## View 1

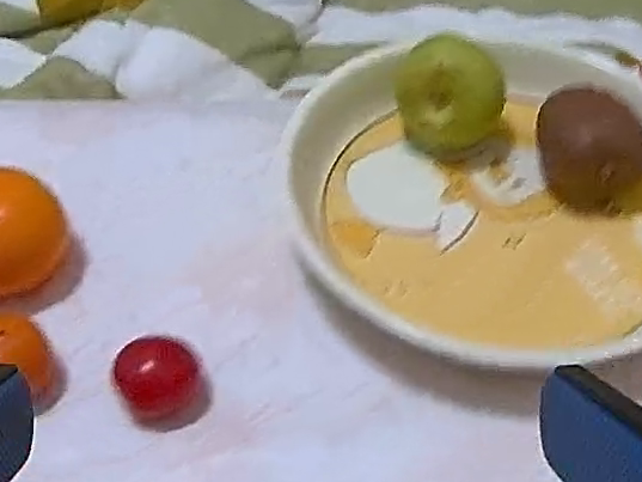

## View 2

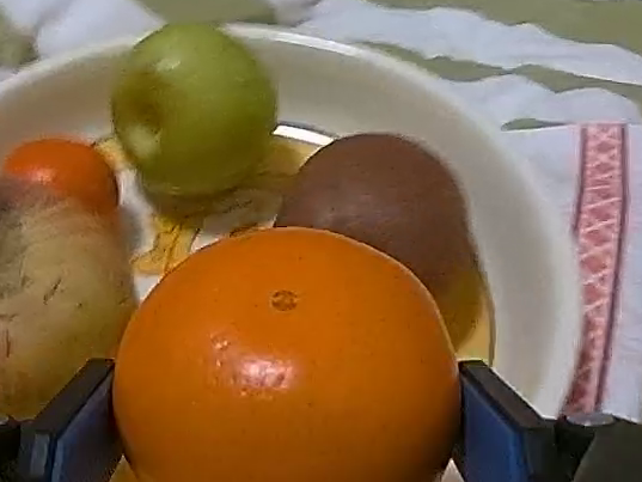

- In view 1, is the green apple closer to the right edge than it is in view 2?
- yes
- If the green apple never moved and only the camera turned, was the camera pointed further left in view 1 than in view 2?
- yes
